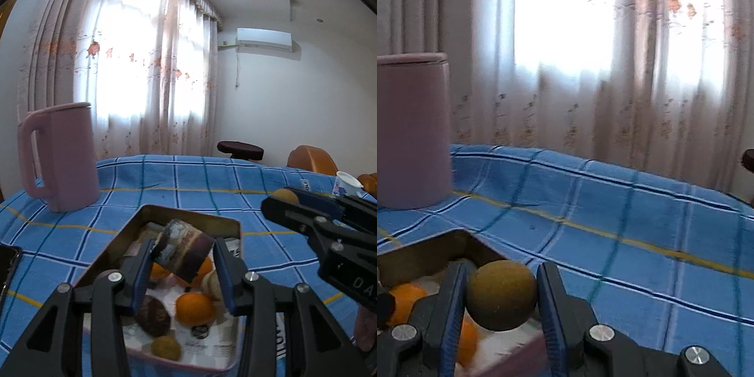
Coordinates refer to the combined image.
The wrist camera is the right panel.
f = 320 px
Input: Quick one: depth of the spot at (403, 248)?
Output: 252 mm
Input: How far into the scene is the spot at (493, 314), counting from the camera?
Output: 102 mm
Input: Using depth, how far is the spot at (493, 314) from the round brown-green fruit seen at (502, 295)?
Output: 8 mm
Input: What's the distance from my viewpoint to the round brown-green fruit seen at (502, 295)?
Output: 102 mm
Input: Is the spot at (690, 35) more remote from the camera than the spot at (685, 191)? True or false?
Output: True
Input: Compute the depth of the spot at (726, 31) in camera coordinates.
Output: 1792 mm
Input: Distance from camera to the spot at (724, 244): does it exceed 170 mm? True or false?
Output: True
